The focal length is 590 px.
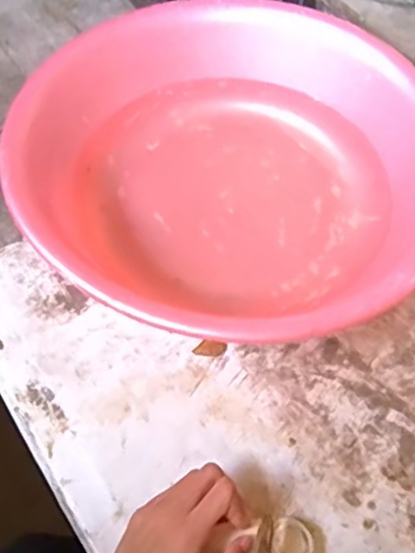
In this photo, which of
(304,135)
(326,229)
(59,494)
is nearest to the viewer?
(59,494)

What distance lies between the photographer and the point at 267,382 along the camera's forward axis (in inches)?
21.12

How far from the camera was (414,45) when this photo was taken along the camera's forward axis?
0.748 m

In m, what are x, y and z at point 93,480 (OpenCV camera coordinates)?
(-0.092, 0.165, 0.489)

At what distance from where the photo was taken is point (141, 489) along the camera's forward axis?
1.583 feet

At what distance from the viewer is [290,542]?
1.483 feet

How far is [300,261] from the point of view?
1.930 feet

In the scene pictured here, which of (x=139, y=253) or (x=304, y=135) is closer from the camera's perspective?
(x=139, y=253)

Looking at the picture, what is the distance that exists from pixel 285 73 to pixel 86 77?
8.82 inches

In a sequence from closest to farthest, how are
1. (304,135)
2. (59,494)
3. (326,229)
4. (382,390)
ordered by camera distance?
1. (59,494)
2. (382,390)
3. (326,229)
4. (304,135)

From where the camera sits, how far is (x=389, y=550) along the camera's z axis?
46.2 cm

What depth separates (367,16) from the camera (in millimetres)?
786

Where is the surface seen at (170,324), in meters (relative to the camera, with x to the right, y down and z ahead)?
(-0.027, 0.035, 0.437)

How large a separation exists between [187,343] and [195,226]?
0.412 ft

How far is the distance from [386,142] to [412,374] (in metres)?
0.236

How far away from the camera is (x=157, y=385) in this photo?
0.532 meters

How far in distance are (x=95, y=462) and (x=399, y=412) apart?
266 mm

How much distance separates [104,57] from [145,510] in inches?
18.22

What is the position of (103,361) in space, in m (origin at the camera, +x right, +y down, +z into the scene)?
(-0.094, 0.076, 0.542)

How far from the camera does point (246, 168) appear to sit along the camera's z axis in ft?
2.128

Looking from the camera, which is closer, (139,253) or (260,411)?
(260,411)

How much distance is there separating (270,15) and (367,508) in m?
0.505
